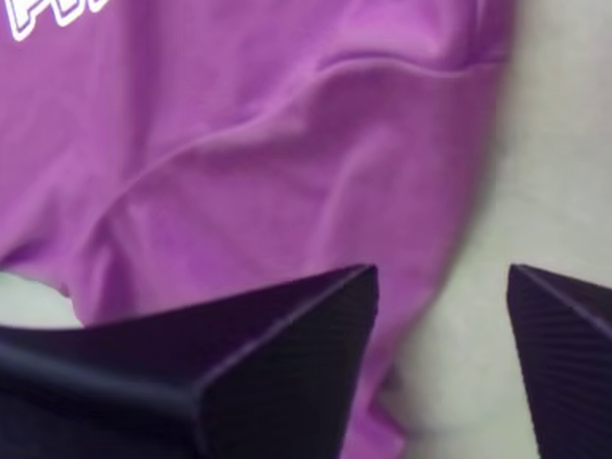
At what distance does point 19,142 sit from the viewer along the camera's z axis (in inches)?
9.59

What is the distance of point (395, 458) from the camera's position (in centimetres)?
19.5

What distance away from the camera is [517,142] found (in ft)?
0.45

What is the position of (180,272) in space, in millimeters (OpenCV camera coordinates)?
(-51, 18, 218)

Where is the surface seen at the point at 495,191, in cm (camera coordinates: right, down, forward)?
(5.3, -1.0, 14.7)

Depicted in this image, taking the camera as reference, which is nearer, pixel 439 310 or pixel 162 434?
pixel 162 434

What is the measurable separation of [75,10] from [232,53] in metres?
0.08

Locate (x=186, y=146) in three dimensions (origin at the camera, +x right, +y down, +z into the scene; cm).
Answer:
(-4.3, -2.7, 18.8)

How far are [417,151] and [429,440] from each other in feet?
0.38

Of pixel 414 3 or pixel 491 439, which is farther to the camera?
pixel 491 439

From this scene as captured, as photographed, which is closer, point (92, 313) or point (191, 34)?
point (191, 34)

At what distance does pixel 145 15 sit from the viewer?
173 millimetres

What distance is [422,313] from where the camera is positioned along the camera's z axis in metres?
0.17

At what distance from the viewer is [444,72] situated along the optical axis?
0.13 m

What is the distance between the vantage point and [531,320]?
0.301 feet

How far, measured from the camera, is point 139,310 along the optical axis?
23.7 cm

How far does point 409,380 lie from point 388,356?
14 mm

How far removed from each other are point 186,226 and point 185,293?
31mm

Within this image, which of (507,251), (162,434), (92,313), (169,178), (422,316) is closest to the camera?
(162,434)

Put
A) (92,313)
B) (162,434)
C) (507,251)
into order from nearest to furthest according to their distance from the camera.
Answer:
(162,434)
(507,251)
(92,313)

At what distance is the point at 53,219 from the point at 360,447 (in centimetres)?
17.4

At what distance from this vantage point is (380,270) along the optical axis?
169 mm
